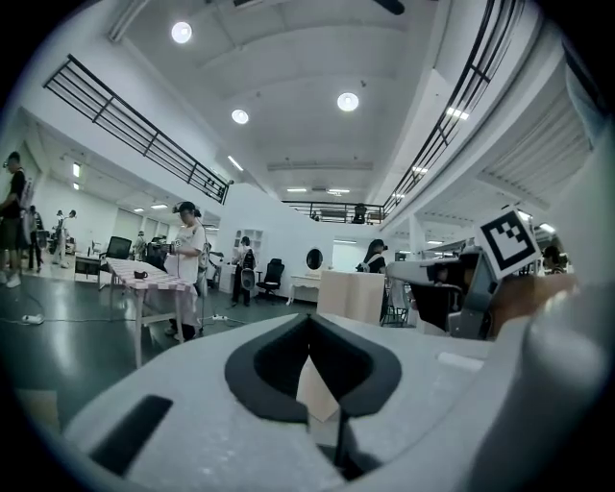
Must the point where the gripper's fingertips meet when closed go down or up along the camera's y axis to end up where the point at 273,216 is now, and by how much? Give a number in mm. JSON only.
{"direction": "up", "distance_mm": 789}

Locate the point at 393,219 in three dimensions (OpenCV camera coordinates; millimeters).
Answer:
(2490, -618, 3816)

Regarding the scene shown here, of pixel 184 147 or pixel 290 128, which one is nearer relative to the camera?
pixel 184 147

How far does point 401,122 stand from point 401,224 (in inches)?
114.19

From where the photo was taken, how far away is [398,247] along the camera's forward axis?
5759 mm

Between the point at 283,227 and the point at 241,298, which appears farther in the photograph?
the point at 283,227

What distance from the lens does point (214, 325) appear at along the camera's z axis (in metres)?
1.71

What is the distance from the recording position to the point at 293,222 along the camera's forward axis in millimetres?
4195

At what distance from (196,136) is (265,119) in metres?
2.48

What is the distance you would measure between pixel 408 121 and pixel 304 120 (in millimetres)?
3399

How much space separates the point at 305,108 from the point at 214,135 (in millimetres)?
3328

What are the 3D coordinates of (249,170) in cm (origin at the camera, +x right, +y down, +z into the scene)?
(-274.9, -334.9, 624.5)

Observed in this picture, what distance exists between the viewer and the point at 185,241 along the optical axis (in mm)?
1359

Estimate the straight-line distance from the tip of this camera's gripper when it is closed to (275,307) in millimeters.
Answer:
3374

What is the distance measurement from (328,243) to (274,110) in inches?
190.43

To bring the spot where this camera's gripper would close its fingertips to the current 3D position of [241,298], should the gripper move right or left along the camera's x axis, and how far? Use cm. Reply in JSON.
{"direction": "left", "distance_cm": 164.2}

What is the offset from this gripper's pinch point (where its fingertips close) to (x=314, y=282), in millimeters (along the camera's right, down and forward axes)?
(171, 939, 3302)

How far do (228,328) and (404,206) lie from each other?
4.18m

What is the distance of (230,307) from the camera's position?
101.39 inches

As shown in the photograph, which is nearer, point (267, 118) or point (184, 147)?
point (184, 147)

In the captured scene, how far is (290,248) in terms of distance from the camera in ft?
13.20

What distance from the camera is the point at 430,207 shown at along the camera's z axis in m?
2.31

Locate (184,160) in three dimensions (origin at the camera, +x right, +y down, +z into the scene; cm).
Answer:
(-344.0, -223.8, 301.7)

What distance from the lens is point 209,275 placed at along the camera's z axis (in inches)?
143.41

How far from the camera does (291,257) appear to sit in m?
3.96
